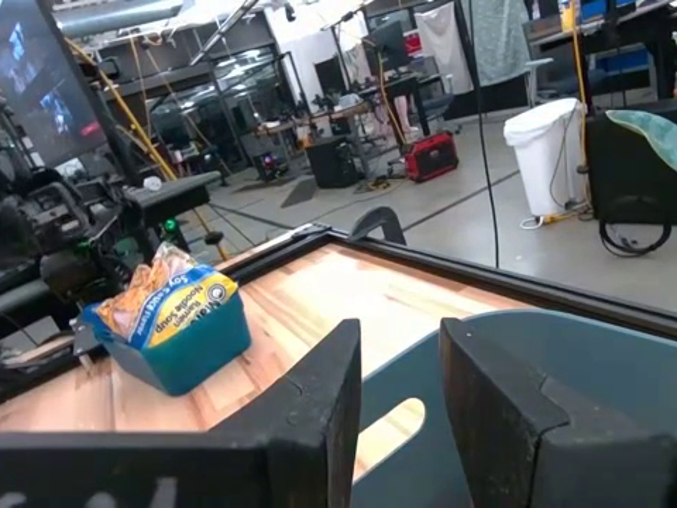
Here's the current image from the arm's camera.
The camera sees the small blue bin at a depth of 47.8cm.
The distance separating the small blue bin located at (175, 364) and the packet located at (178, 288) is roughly 8.1cm.
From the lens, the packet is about 49.4cm away.
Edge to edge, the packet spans 10.9cm.
